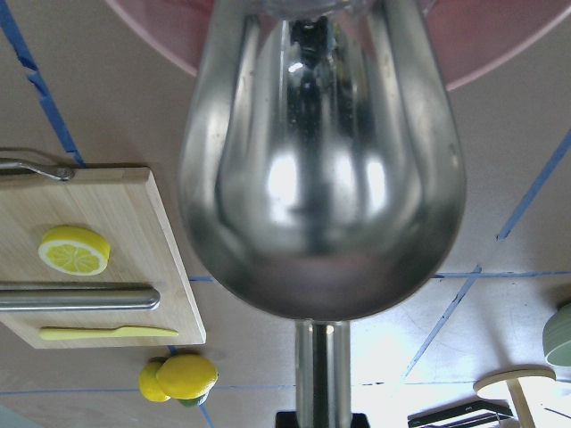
The depth of the point at (163, 241) is 39 centimetres.
The camera depth at the point at (35, 300) is 44 centimetres.
The camera is separated from the point at (311, 381) by 12 centimetres.
Of the two, the point at (41, 141) and the point at (467, 280), the farther is the point at (467, 280).
